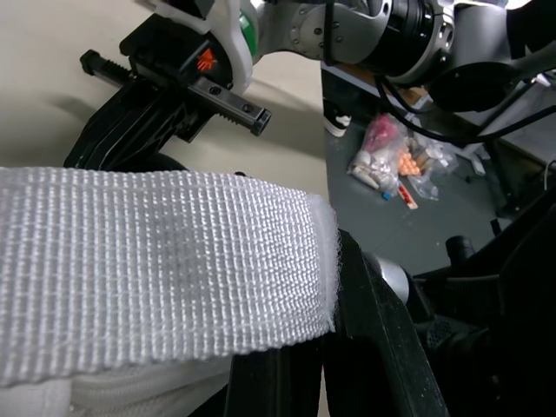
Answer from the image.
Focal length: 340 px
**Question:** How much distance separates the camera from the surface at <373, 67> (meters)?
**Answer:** 0.272 m

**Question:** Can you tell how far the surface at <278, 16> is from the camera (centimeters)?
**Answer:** 23.4 cm

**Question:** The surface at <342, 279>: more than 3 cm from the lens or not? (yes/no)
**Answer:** Yes

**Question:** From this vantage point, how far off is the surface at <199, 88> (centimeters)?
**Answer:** 17.4 cm

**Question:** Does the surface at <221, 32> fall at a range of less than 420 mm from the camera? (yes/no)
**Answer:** Yes

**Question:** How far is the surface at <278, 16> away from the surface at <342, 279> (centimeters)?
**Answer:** 22.2 cm

